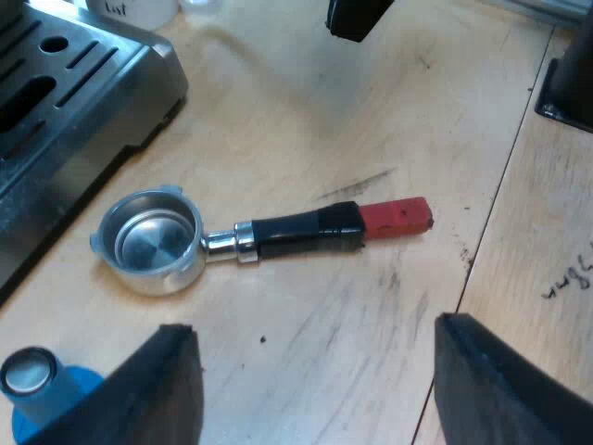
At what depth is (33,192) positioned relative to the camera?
324 millimetres

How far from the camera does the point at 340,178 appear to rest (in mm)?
416

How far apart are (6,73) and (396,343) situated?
30.6 cm

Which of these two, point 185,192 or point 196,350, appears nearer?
point 196,350

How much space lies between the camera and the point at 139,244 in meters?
0.347

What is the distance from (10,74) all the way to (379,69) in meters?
0.288

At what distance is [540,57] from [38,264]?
0.454 metres

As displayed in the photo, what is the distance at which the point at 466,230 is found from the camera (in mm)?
397

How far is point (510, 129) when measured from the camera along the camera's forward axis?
0.460 m

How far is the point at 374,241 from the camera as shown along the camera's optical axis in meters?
0.385

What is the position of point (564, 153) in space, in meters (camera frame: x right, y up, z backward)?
(0.206, 0.066, -0.449)

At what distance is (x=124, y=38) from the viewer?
399 mm

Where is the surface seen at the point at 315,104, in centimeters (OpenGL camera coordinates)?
(1.0, 10.9, -46.1)

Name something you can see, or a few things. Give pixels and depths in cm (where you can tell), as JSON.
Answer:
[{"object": "black block", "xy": [565, 88], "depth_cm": 46.1}, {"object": "white container", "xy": [140, 9]}, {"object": "blue tamper", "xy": [42, 394], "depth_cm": 24.3}, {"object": "metal holder", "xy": [153, 243], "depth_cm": 34.9}]

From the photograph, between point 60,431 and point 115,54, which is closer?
point 60,431

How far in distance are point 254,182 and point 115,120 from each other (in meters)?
0.102

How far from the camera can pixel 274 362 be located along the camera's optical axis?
33.0cm

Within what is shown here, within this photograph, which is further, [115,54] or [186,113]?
[186,113]
